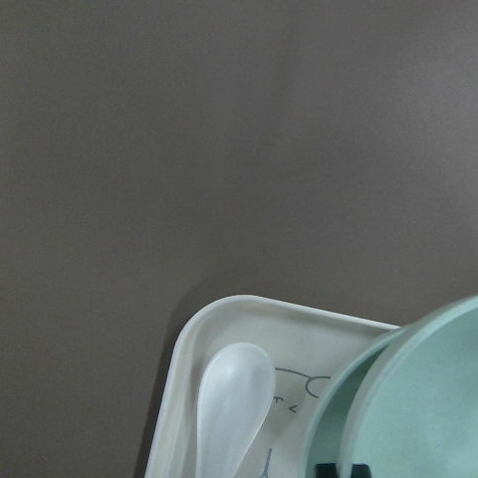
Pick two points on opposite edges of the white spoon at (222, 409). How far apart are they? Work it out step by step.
Actual size ≈ 3.4 cm
Edges: (197, 409), (267, 411)
Size in the image = √((267 − 197)² + (411 − 409)²) = 70 px
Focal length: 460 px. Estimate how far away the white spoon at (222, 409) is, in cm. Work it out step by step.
Depth = focal length × actual size / size in the image = 460 × 3.4 / 70 = 22.3 cm
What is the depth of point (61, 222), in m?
0.231
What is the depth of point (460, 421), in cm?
19.6
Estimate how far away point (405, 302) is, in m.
0.254
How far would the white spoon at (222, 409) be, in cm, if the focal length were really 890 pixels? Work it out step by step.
Depth = focal length × actual size / size in the image = 890 × 3.4 / 70 = 43.2 cm
